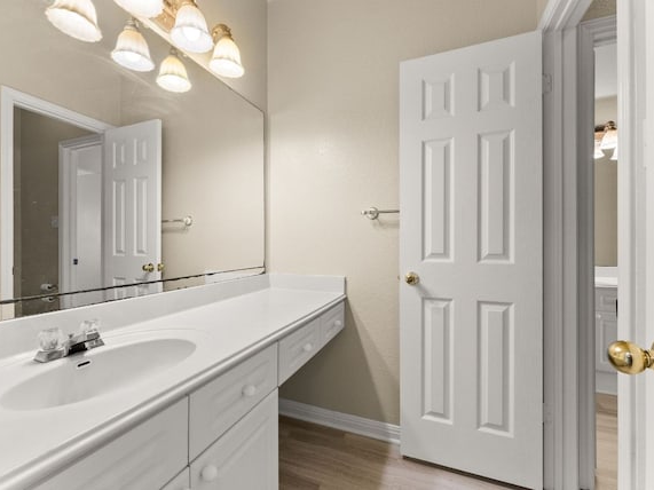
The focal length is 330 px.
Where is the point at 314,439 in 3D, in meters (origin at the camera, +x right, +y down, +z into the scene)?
(-0.07, 1.05, 1.79)

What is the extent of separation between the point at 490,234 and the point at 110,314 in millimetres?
1528

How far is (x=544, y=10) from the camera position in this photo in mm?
1402

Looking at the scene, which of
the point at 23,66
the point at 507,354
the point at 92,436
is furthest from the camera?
the point at 507,354

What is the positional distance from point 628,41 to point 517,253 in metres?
0.93

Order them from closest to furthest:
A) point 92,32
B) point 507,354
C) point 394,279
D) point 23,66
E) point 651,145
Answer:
1. point 651,145
2. point 23,66
3. point 92,32
4. point 507,354
5. point 394,279

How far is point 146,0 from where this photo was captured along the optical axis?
1.20 metres

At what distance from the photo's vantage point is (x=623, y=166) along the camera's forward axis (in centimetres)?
67

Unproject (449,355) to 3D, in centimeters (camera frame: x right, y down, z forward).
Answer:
(57, 52, 157)

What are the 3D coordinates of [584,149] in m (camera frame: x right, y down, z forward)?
(1.09, -0.41, 1.45)

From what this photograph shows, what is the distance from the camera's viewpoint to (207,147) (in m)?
1.62

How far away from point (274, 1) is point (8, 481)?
95.0 inches

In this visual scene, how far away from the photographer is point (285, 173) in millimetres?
1992

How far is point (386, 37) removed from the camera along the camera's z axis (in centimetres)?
176

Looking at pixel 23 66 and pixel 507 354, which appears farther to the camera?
pixel 507 354

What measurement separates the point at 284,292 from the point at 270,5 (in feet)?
5.77

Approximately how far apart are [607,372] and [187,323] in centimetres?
289

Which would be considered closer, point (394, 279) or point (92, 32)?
point (92, 32)

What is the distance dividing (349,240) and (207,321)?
2.95 ft

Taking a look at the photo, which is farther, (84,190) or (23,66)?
(84,190)

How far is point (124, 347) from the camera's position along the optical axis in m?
0.92

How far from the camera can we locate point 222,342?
0.93 m

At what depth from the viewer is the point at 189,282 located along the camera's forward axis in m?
1.46
